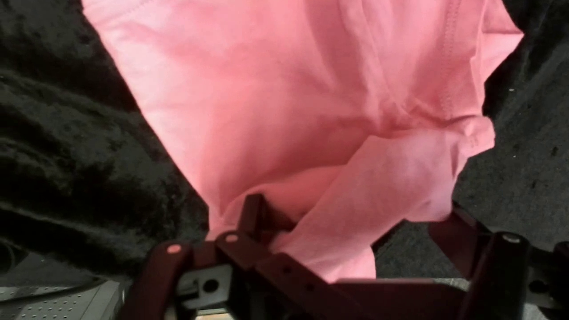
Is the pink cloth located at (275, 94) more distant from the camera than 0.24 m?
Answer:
Nope.
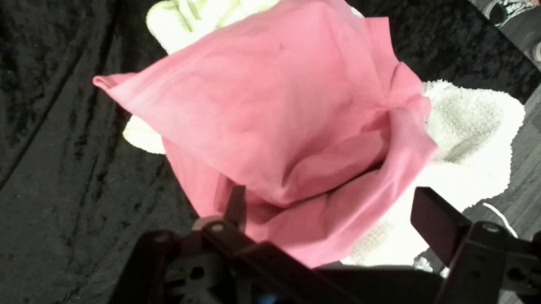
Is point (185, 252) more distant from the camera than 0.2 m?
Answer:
Nope.
